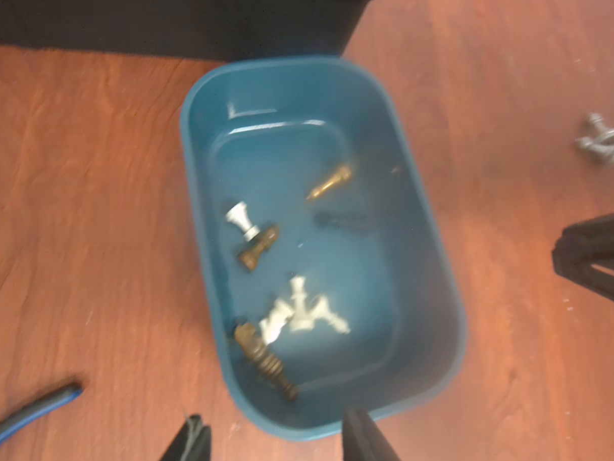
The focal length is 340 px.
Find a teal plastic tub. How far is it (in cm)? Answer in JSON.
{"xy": [278, 119], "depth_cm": 31.5}
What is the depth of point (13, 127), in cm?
28.5
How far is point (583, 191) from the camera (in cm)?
35.8
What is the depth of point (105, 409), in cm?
23.7
